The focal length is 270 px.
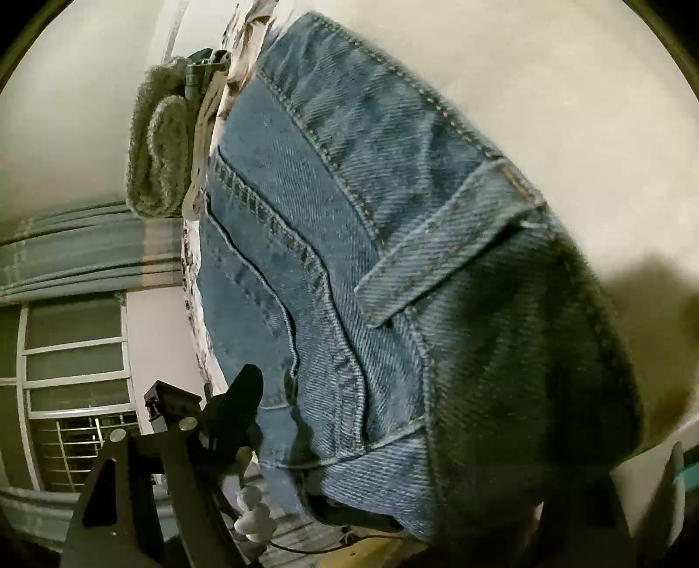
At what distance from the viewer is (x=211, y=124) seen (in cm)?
33.1

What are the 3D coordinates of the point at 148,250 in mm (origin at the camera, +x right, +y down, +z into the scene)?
(-1488, -351, 1592)

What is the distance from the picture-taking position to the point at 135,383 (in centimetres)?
136.8

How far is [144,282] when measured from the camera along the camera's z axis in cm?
150.8

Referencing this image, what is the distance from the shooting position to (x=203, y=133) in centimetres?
34.7

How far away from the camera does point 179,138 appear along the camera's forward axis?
0.342 m

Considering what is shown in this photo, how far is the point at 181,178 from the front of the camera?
40.7 centimetres

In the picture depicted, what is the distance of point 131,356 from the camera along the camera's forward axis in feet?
4.606

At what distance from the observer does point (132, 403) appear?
4.537 feet

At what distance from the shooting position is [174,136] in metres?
0.332

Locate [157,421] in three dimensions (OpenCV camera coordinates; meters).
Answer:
(-0.275, 0.180, 0.285)
